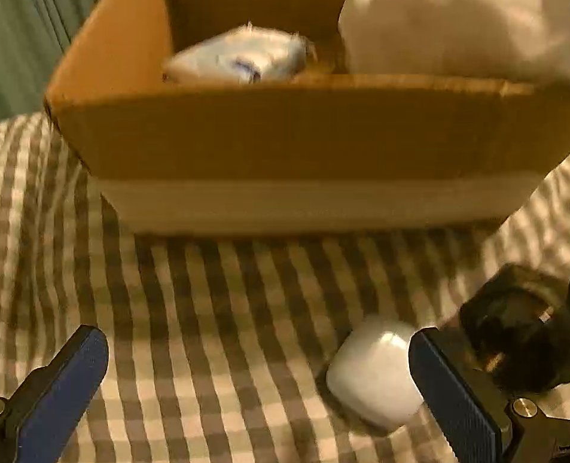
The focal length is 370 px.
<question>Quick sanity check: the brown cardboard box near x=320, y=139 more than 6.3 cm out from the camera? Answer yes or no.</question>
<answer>Yes.</answer>
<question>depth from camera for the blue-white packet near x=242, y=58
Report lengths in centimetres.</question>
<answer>17 cm.</answer>
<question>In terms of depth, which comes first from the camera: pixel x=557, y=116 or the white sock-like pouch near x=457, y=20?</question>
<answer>Pixel x=557, y=116.</answer>
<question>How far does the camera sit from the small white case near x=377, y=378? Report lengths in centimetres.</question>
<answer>14 cm.</answer>
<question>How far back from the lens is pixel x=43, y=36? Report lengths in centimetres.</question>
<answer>127 cm.</answer>
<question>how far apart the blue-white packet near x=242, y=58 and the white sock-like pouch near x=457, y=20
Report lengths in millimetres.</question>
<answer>103 mm.</answer>
